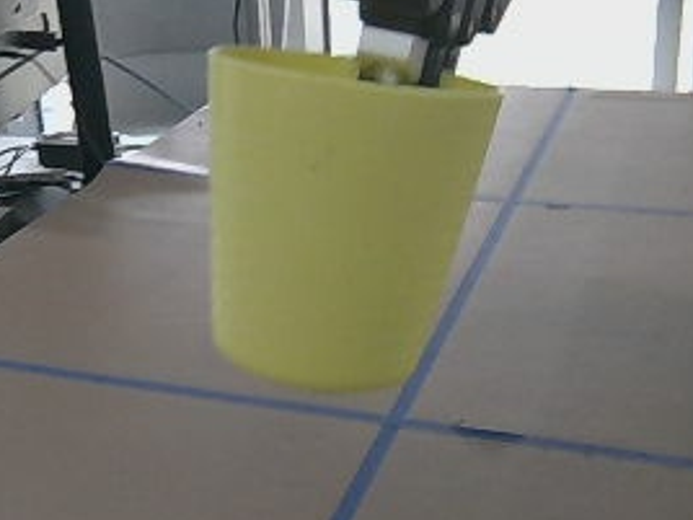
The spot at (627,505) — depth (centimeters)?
It's roughly 63.8 cm from the lens.
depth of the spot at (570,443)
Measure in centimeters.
Somewhere near 69.5 cm.
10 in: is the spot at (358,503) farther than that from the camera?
Yes
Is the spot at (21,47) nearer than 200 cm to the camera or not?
Yes
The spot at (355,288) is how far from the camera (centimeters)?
Looks like 32.8 cm.
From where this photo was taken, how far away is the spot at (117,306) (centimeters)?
Looks like 87.6 cm.
